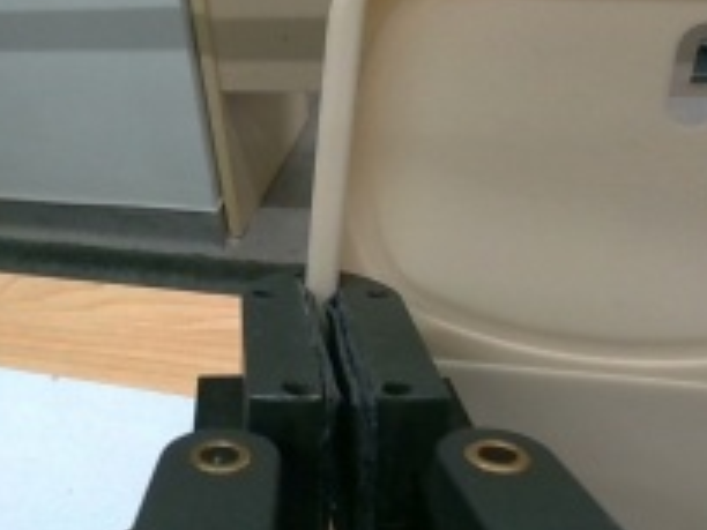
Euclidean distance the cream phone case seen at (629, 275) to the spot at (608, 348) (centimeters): 1.3
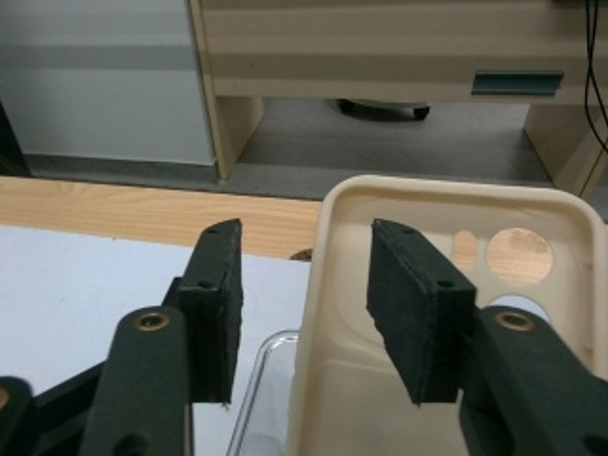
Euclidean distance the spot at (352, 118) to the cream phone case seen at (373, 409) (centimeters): 188.1
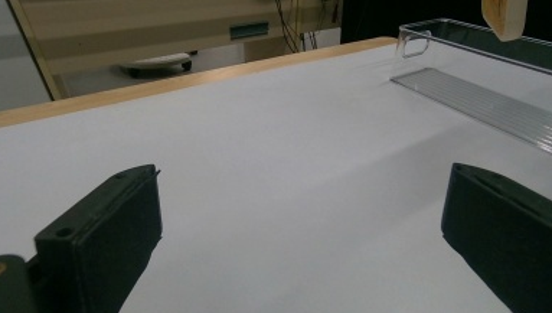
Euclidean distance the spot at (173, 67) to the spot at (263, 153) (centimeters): 194.5
